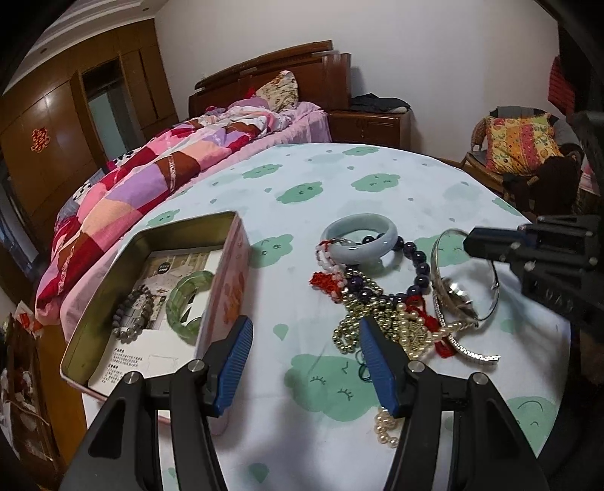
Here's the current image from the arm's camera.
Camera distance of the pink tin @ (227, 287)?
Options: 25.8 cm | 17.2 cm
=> 17.2 cm
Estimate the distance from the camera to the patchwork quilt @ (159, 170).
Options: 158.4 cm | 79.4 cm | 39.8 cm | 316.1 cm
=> 79.4 cm
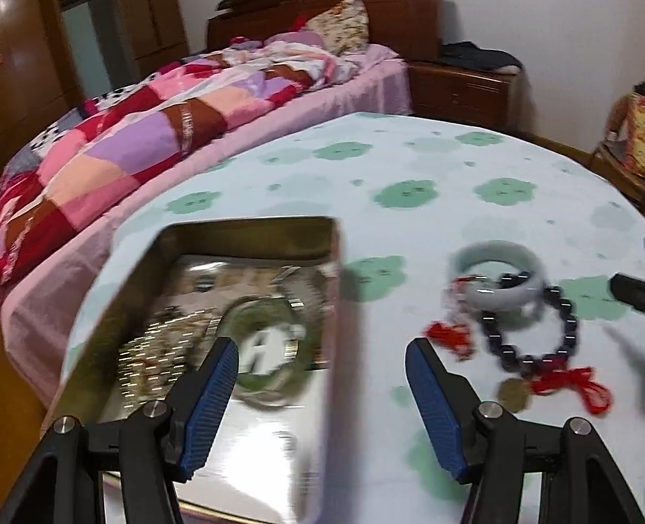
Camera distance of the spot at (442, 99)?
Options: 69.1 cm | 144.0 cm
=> 144.0 cm
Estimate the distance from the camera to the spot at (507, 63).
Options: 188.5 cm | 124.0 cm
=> 124.0 cm
